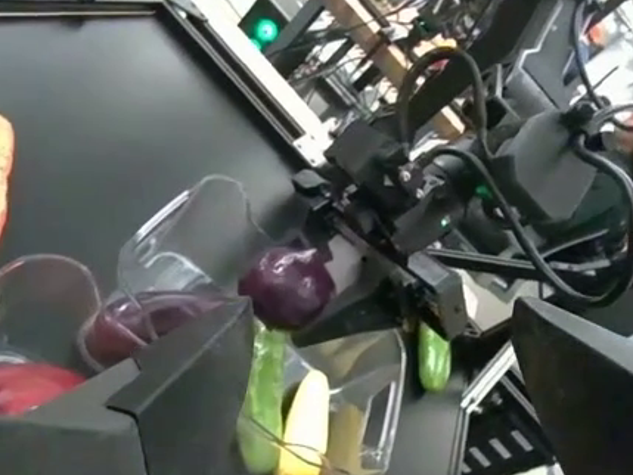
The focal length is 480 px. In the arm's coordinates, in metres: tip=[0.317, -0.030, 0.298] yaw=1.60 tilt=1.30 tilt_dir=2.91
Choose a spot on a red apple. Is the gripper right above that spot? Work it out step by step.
Red apple: pixel (6, 388)
Where the gripper would land: below the image
Offset right in the image ≈ -0.047 m
Offset up in the image ≈ 0.069 m
Image right, in the arm's axes = (cos(yaw), sin(yaw)) = (cos(1.60), sin(1.60)) = (-0.029, 1.000)
Image up, in the arm's axes = (-sin(yaw), cos(yaw)) = (-1.000, -0.029)
Move = offset right × image right + offset up × image up = -0.047 × (-0.029, 1.000) + 0.069 × (-1.000, -0.029) = (-0.068, -0.049) m
Target = tip + move = (0.317, -0.030) + (-0.068, -0.049) = (0.249, -0.079) m
Distance to move = √((-0.068)² + (-0.049)²) = 0.084 m
Lined up (within 0.02 m)? 0.084 ≥ 0.02, so no
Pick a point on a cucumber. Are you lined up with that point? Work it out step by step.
Cucumber: pixel (258, 447)
Where the gripper would land: below the image
Offset right in the image ≈ 0.123 m
Offset up in the image ≈ 0.095 m
Image right, in the arm's axes = (cos(yaw), sin(yaw)) = (cos(1.60), sin(1.60)) = (-0.029, 1.000)
Image up, in the arm's axes = (-sin(yaw), cos(yaw)) = (-1.000, -0.029)
Move = offset right × image right + offset up × image up = 0.123 × (-0.029, 1.000) + 0.095 × (-1.000, -0.029) = (-0.099, 0.120) m
Target = tip + move = (0.317, -0.030) + (-0.099, 0.120) = (0.218, 0.090) m
Distance to move = √((-0.099)² + 0.120²) = 0.156 m
Lined up (within 0.02 m)? 0.156 ≥ 0.02, so no
